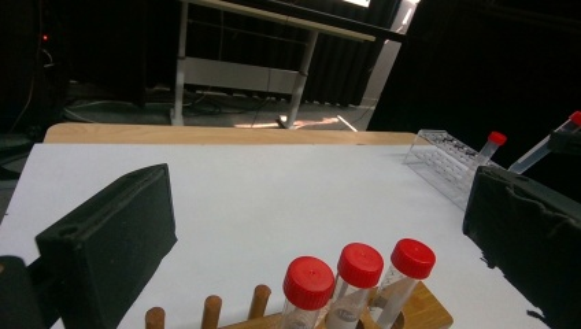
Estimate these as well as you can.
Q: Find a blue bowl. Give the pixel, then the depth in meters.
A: No blue bowl visible
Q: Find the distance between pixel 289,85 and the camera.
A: 1.96 m
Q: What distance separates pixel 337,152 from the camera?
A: 0.54 m
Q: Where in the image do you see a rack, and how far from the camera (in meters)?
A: 418,313, 0.18 m
